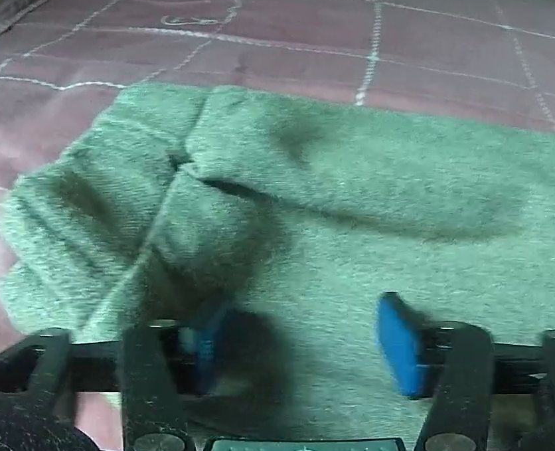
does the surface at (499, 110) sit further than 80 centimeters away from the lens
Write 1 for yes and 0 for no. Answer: 0
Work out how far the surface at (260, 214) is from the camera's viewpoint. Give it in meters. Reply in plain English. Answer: The distance from the camera to the surface at (260, 214) is 0.187 meters.
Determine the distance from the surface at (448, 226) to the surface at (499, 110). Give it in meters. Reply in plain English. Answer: Straight-line distance, the surface at (448, 226) to the surface at (499, 110): 0.195 meters.
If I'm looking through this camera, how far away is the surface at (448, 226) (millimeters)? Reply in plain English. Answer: The depth of the surface at (448, 226) is 198 millimeters.
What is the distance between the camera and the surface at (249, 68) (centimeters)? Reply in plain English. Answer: Looking through the camera, the surface at (249, 68) is about 37.2 centimeters away.
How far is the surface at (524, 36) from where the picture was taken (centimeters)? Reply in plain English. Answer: Measured from the camera, the surface at (524, 36) is 47.5 centimeters away.
